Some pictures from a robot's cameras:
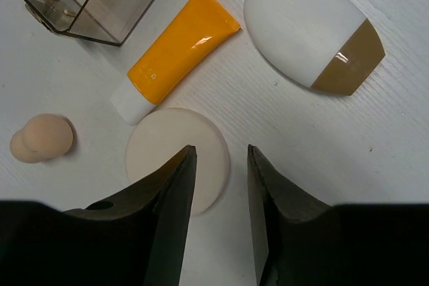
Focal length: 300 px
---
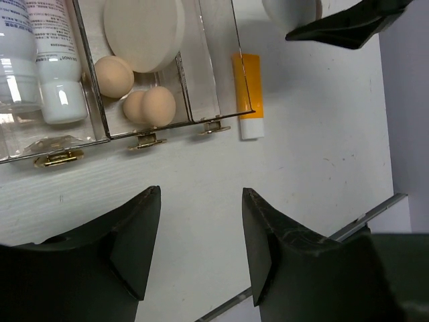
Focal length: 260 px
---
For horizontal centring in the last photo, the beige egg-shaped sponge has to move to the right.
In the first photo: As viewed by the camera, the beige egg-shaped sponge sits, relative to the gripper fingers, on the left.
